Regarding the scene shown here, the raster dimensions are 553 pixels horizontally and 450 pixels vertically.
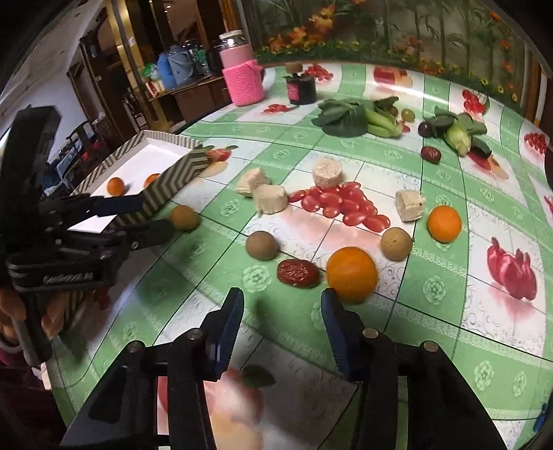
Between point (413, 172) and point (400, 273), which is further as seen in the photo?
point (413, 172)

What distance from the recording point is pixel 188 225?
18.4cm

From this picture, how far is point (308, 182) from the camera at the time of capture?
20.8 cm

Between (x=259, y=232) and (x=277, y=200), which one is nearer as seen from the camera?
(x=259, y=232)

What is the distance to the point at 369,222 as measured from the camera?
0.545 feet

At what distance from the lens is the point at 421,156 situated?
0.696 feet

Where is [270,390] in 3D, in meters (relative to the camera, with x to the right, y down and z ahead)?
(-0.007, 0.091, 0.104)

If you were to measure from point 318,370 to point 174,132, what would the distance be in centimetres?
47.5

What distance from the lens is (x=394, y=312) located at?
0.121m

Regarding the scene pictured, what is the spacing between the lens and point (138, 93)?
143.0 cm

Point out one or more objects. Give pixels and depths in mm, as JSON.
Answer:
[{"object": "red date", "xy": [298, 272], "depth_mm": 135}, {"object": "smaller orange", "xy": [444, 223], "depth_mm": 130}, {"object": "large orange", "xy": [352, 274], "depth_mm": 114}]

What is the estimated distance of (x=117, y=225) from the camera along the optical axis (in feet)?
0.598

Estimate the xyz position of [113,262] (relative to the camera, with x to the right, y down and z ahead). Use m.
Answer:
(-0.091, 0.013, 0.088)

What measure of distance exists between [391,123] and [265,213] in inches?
8.26

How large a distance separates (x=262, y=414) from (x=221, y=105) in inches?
22.05

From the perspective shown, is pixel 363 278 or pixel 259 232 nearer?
pixel 363 278

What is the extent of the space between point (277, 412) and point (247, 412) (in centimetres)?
1.8

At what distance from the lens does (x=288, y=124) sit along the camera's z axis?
30.2 cm
